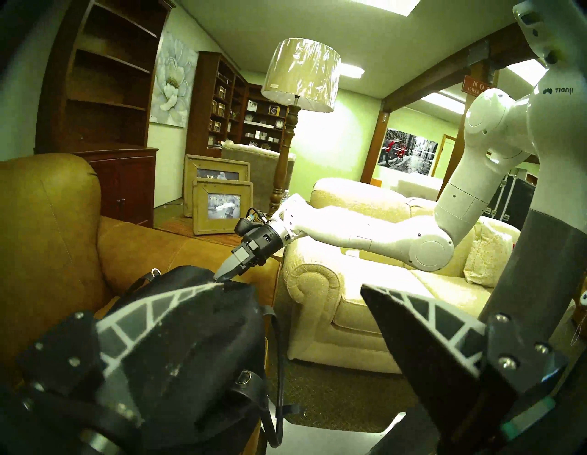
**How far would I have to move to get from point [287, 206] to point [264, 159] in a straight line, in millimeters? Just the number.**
1751

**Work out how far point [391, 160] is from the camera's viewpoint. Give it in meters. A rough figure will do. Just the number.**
4.78

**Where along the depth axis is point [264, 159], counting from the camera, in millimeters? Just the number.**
2189

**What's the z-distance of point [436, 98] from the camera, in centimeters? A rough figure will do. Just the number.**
318

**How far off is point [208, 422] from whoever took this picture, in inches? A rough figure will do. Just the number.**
9

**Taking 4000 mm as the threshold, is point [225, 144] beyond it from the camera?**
No.

